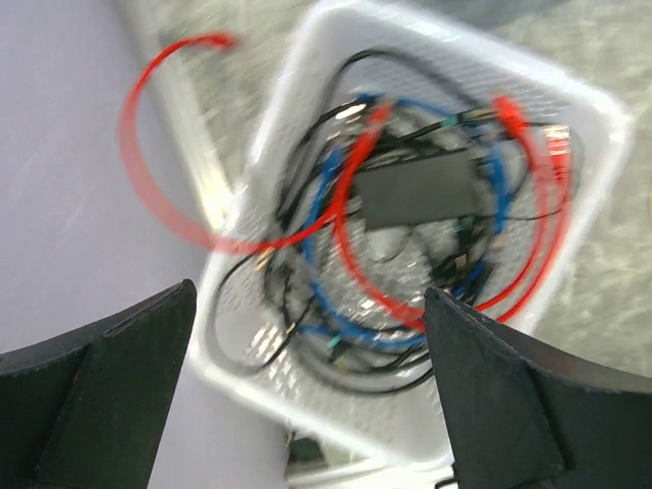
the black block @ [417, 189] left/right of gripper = right
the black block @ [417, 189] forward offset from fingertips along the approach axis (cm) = 18
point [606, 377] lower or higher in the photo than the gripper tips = lower
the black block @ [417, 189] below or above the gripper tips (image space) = above
